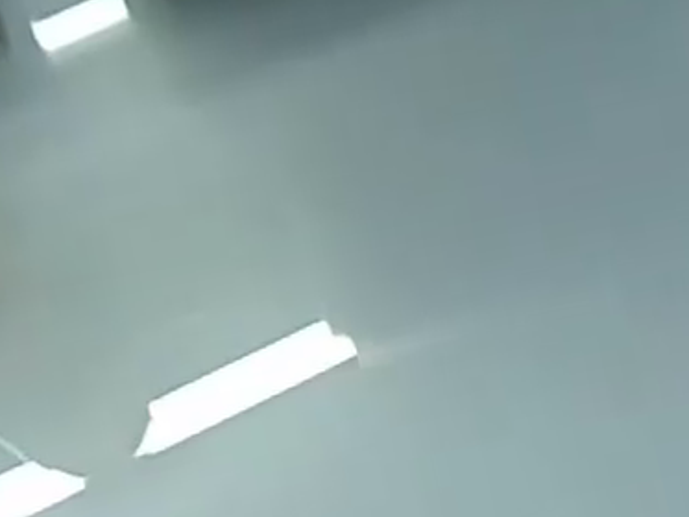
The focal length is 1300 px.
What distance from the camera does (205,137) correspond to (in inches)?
24.11

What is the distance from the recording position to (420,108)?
0.633m

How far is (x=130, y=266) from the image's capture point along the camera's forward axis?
2.028 ft

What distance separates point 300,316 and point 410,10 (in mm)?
161

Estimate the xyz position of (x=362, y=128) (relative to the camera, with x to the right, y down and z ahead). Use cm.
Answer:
(1.0, -6.2, 63.3)

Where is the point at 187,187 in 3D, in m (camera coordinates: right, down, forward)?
(-0.070, -0.032, 0.619)

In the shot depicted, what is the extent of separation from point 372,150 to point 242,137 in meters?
0.062

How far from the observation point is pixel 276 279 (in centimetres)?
65.2

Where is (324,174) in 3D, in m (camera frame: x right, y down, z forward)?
(-0.009, -0.040, 0.639)

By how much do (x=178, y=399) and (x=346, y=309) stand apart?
0.301 ft

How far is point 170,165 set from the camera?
611 millimetres

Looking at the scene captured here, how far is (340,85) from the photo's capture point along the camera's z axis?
61.8cm

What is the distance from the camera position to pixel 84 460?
61.9 cm

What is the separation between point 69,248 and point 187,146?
68 mm

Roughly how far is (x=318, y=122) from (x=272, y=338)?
0.361ft

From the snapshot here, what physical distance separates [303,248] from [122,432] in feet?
0.396

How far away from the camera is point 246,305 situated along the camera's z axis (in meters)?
0.649

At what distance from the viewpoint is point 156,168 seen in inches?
23.94
